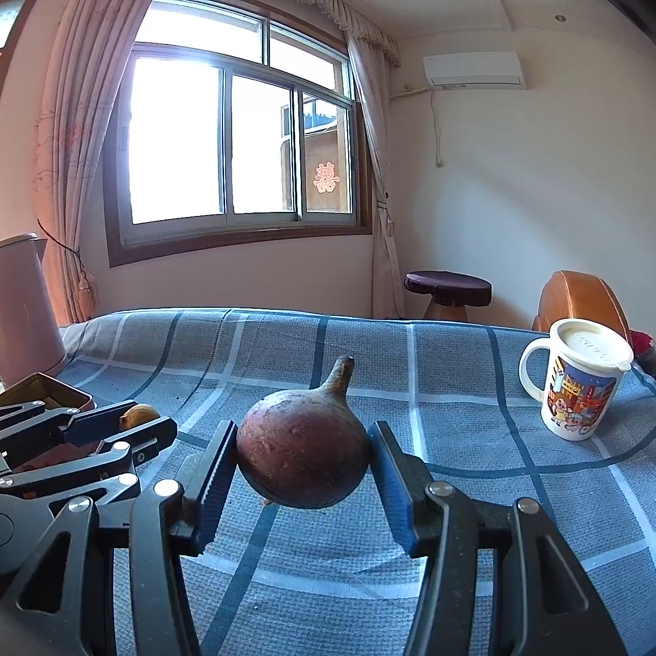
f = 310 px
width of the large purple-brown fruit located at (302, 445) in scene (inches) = 1.7
